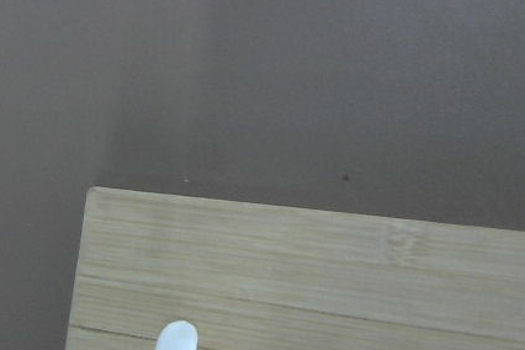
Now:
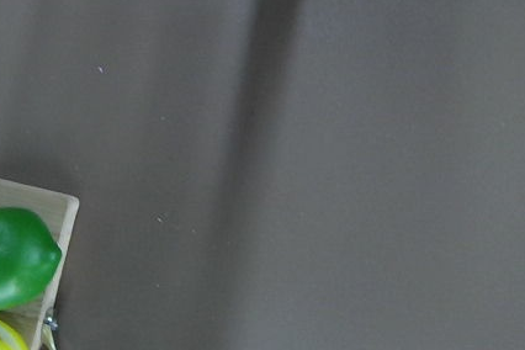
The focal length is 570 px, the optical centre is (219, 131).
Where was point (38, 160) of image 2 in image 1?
out of view
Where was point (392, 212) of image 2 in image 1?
out of view
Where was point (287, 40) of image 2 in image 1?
out of view
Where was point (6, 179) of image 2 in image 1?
out of view
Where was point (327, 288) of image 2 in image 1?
out of view
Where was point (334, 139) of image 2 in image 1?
out of view
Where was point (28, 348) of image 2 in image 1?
out of view
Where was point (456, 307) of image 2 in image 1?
out of view
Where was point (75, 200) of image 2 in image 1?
out of view
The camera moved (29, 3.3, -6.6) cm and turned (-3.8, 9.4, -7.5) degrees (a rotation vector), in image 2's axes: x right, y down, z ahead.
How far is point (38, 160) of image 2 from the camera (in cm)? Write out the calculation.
Same point in image 1: out of view, so can't triangulate
Estimated depth ≈ 31.8 cm
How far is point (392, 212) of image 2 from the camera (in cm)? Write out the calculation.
Same point in image 1: out of view, so can't triangulate
Estimated depth ≈ 30.6 cm
